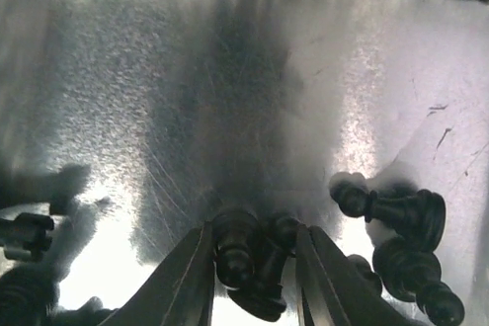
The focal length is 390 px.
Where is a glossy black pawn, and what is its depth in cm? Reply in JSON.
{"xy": [409, 273], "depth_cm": 9.8}
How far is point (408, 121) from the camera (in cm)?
10.4
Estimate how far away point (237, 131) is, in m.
0.103
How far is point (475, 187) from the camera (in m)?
0.105
